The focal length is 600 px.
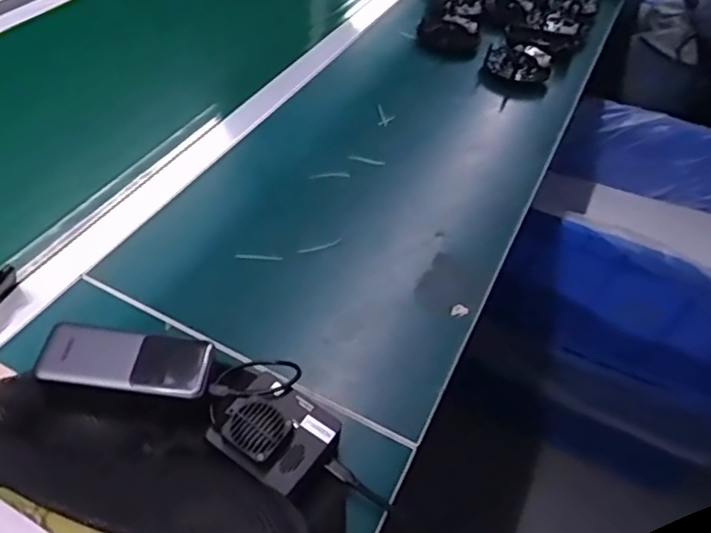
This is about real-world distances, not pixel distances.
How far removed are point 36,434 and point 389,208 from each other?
42.1 cm

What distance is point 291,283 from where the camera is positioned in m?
0.586

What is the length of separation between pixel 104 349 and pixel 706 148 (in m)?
1.219

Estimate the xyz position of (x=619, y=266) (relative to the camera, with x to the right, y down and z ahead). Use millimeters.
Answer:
(429, 1, 1022)

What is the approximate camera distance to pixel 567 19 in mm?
1061

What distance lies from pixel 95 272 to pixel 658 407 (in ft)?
3.447

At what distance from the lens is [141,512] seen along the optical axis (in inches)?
15.48

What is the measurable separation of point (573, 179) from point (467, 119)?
636 mm

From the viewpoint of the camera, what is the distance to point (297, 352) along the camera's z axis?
21.14 inches

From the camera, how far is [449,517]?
4.346 feet

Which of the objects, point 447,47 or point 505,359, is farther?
point 505,359

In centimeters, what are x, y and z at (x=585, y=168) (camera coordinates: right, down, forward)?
(50.4, -21.7, 137.3)

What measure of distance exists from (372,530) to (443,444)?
92.4 cm

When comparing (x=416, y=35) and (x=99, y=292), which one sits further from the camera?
(x=416, y=35)

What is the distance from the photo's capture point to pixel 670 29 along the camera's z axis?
1504 millimetres

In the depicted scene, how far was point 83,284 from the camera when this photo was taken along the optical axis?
1.812ft

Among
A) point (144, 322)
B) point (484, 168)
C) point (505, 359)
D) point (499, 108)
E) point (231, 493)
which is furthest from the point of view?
point (505, 359)

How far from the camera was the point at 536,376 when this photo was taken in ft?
3.987

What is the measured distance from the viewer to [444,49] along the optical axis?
96.7 cm

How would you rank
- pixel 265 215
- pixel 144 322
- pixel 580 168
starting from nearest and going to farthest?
pixel 144 322 → pixel 265 215 → pixel 580 168

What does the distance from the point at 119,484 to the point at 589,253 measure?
859mm

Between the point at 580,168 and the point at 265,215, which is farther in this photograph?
the point at 580,168

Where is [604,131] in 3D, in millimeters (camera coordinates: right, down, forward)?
(514, -279, 1297)
